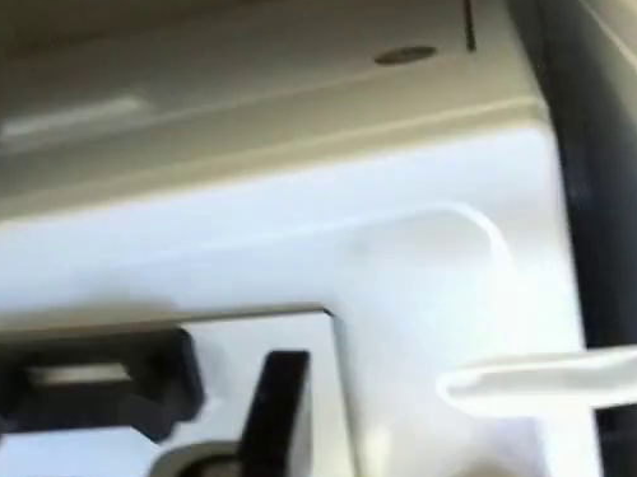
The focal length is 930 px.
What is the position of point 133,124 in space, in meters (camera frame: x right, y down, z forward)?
(-0.156, -0.096, 0.811)

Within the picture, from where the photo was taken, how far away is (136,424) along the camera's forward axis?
0.590 metres

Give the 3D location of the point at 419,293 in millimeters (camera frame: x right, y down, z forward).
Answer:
(61, 33, 551)

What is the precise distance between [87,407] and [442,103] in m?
0.301

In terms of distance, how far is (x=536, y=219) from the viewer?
521mm

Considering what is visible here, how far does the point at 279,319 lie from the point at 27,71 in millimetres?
924

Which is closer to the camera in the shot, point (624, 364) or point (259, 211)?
point (624, 364)

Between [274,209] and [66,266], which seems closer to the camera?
[274,209]

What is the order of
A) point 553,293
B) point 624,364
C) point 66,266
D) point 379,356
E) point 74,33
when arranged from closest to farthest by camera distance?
1. point 624,364
2. point 553,293
3. point 379,356
4. point 66,266
5. point 74,33

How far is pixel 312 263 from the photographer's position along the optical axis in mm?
580

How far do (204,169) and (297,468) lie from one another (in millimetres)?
491

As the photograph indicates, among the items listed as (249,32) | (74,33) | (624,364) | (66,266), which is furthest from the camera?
(74,33)

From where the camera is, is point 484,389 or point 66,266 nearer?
point 484,389

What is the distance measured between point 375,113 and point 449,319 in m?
0.165

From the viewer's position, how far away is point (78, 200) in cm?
62.3

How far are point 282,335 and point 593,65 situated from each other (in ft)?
1.163

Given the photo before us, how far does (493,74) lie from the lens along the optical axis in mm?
650

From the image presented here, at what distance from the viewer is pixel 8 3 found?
58.33 inches

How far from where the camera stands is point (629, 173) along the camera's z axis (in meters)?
0.631

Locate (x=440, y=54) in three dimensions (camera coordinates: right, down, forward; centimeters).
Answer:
(9.9, -14.9, 75.9)

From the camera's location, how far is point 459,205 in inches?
21.18

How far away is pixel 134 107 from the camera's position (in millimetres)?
889

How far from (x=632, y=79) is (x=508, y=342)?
19.2 centimetres
